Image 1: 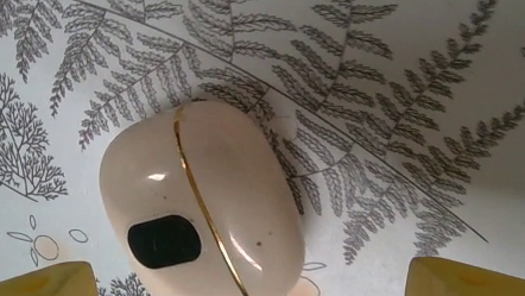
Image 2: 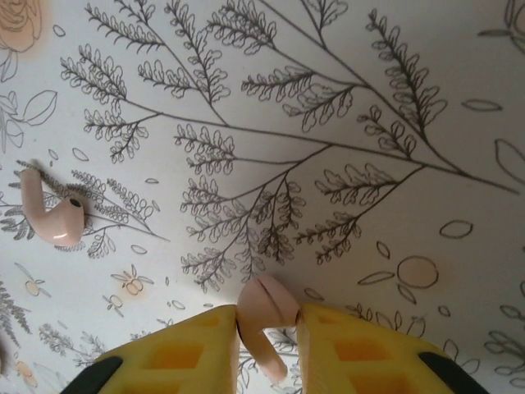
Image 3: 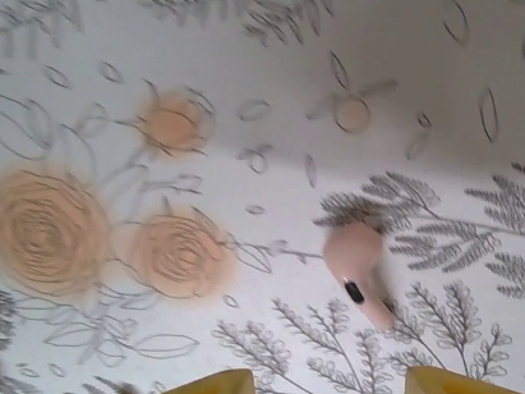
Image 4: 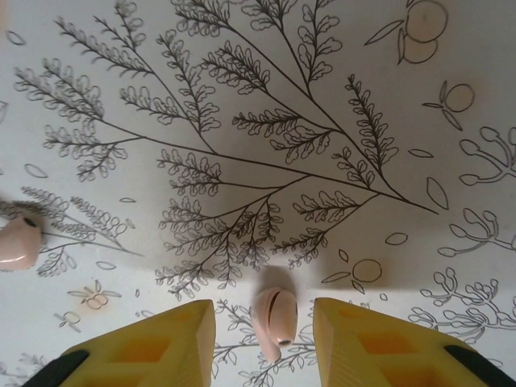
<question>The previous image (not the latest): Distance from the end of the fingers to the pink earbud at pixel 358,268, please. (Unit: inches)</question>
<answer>1.9</answer>
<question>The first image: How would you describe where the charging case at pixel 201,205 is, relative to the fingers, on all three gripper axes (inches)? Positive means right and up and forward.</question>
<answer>-0.4, +0.3, +0.6</answer>
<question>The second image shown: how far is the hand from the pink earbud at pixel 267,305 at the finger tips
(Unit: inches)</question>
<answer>0.4</answer>
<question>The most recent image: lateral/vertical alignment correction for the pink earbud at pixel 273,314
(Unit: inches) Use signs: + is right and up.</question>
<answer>+0.1, -0.1</answer>
